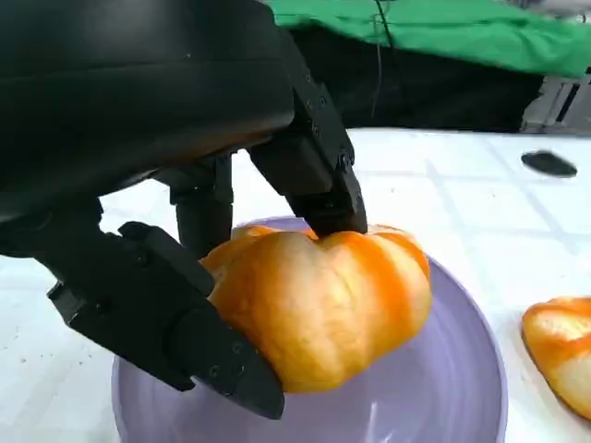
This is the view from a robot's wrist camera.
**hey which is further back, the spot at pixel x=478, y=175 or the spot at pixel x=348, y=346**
spot at pixel x=478, y=175

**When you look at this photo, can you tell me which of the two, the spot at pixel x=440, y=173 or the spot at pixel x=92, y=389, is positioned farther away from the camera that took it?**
spot at pixel x=440, y=173

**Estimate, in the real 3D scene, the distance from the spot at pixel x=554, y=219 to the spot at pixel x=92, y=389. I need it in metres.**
0.380

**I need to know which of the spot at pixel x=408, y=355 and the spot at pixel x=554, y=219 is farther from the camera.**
spot at pixel x=554, y=219

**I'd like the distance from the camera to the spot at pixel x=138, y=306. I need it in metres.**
0.084

